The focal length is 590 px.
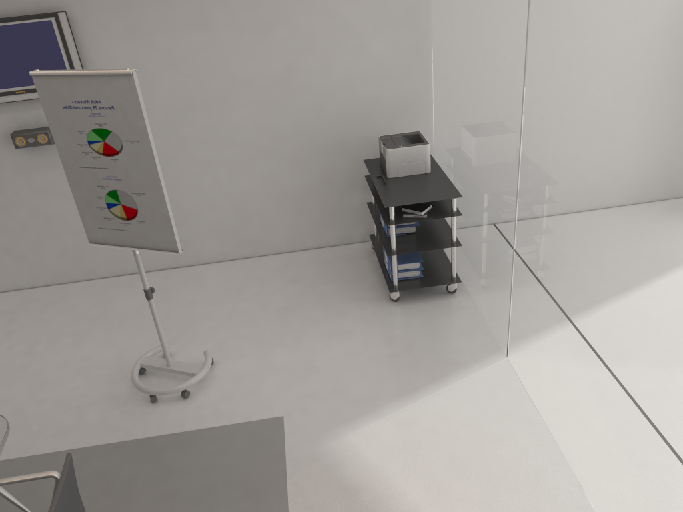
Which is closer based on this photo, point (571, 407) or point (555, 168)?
point (555, 168)

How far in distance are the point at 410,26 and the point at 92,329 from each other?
3.48 meters

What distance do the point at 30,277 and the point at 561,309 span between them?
179 inches

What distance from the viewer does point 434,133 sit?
5058 mm

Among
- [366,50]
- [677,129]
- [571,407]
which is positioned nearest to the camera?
[677,129]

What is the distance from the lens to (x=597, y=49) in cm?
232

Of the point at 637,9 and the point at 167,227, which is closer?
the point at 637,9

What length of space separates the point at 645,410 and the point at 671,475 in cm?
24

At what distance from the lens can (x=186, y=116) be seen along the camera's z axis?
4.79 m

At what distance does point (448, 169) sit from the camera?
4771 millimetres

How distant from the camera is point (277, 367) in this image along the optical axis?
4.10 m

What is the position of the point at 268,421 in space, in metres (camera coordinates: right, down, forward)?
(-0.45, 1.02, 3.65)

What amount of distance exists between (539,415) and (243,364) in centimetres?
199

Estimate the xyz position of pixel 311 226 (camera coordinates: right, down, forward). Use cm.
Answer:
(-28, -27, 541)

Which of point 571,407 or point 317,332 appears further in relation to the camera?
point 317,332

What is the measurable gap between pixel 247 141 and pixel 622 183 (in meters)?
3.33

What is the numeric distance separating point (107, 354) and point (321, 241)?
2086mm

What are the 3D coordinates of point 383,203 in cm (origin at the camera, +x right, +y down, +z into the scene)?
(30, -38, 424)

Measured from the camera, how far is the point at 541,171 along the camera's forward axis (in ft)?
9.82

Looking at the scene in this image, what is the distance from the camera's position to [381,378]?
12.8ft

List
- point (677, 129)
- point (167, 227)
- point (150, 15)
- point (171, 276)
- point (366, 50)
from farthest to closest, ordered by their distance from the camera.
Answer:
point (171, 276) → point (366, 50) → point (150, 15) → point (167, 227) → point (677, 129)

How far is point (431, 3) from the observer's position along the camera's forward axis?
4573 mm

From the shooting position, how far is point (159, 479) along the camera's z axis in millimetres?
3336
